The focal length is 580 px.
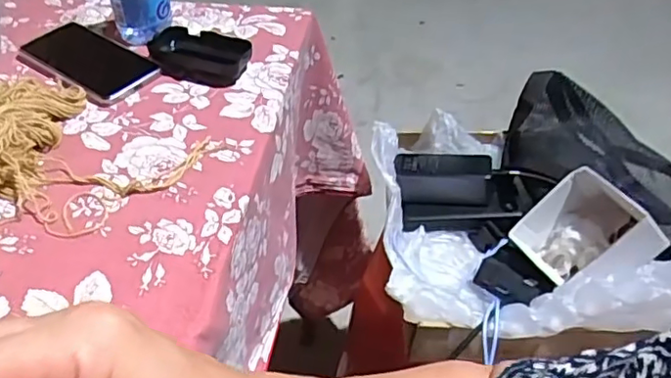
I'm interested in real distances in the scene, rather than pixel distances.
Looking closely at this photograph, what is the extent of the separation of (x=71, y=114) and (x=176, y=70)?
0.386ft

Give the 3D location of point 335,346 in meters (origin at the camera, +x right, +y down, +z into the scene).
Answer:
(-0.003, 0.340, 1.303)

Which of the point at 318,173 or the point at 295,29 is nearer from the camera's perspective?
the point at 295,29

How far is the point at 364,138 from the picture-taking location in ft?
5.763

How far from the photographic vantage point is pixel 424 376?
0.352 m

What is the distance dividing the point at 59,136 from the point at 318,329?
0.886 metres

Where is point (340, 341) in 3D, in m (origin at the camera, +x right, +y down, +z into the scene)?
(0.008, 0.330, 1.306)

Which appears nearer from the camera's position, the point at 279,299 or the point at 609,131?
the point at 279,299

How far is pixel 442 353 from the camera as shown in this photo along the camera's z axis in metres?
0.683

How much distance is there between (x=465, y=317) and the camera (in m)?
0.633

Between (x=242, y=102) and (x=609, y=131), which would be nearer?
(x=242, y=102)

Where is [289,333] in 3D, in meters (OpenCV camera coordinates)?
(-0.103, 0.309, 1.274)

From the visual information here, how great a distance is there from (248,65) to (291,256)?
0.215 m

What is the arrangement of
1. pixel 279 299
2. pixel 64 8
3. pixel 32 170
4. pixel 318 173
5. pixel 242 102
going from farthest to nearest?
1. pixel 318 173
2. pixel 64 8
3. pixel 279 299
4. pixel 242 102
5. pixel 32 170

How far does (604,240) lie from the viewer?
0.716 m

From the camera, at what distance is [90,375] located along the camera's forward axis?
18.2 cm

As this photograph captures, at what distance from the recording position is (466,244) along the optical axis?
0.802 meters

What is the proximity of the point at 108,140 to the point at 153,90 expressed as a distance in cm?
8.2

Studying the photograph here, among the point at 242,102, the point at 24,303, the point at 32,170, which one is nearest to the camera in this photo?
the point at 24,303

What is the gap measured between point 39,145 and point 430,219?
1.651 ft

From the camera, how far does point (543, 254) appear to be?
750mm

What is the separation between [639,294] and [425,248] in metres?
0.259

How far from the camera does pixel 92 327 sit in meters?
0.186
